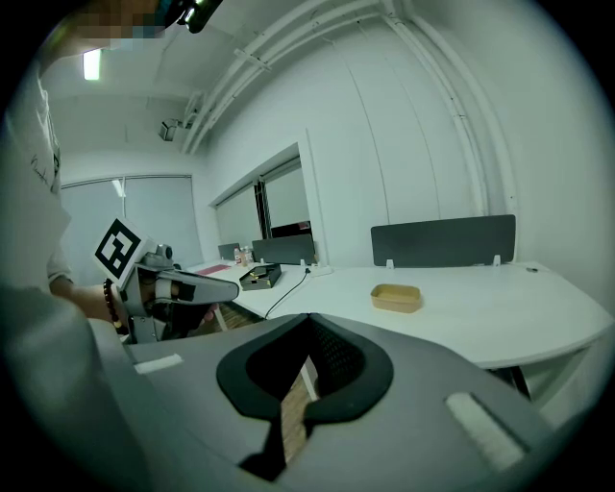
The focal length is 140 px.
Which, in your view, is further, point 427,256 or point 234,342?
point 427,256

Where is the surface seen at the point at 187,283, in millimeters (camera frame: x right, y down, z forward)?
(-140, 47, 137)

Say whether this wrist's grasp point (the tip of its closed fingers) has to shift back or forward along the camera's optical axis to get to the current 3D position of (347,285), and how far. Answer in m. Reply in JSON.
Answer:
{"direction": "forward", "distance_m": 0.583}

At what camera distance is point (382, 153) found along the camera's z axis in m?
0.756

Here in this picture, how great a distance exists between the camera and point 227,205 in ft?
7.213

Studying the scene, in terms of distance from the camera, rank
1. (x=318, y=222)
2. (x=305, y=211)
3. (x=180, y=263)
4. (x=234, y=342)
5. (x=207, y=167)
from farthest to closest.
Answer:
1. (x=207, y=167)
2. (x=180, y=263)
3. (x=305, y=211)
4. (x=318, y=222)
5. (x=234, y=342)

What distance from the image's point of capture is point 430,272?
23.63 inches

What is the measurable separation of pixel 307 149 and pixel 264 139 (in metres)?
0.621

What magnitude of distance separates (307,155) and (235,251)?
1.223 meters

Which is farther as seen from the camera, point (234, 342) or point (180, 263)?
point (180, 263)

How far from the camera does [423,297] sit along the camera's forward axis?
44.6cm

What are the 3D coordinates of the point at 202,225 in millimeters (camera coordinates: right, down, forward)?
(-1924, -332, 2283)

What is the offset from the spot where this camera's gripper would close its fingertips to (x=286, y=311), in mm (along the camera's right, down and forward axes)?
(-81, 227, 451)

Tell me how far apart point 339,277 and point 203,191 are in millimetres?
2861

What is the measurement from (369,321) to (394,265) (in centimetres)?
46.3

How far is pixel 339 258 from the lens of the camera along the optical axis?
1070 millimetres

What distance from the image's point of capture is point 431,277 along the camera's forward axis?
1.823 ft

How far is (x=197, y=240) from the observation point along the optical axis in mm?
2211

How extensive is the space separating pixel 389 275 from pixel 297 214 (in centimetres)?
103.3

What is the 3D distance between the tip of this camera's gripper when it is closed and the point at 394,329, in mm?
410

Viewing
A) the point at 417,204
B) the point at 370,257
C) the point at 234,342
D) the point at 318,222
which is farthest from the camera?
the point at 318,222

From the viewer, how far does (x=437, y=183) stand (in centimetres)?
61.8

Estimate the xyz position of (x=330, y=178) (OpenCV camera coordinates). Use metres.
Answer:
(0.158, -0.474, 0.992)

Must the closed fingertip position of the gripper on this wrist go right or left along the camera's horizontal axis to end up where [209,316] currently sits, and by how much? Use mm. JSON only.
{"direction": "left", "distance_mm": 143}

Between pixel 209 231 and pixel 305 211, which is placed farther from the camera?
pixel 209 231

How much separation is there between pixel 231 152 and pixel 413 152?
213.5 cm

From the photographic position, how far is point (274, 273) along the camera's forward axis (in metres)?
0.908
